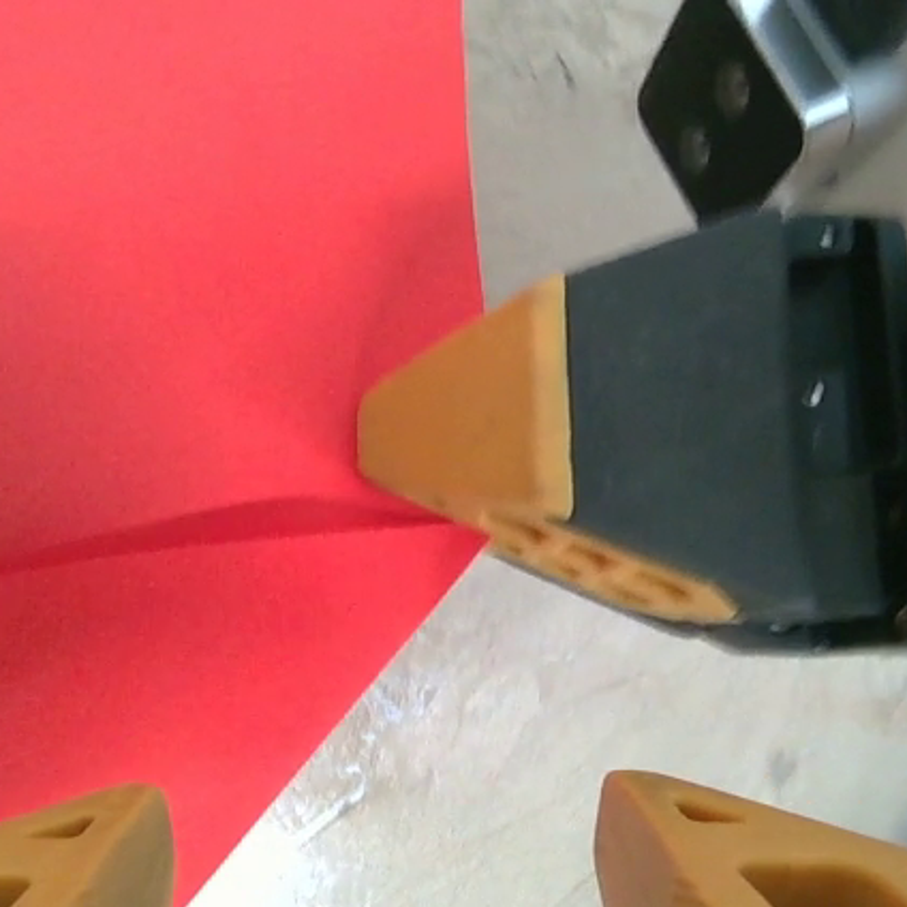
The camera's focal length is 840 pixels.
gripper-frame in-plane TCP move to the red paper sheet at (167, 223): Left by 3 cm; up by 5 cm
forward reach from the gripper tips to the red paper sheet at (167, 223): 7 cm
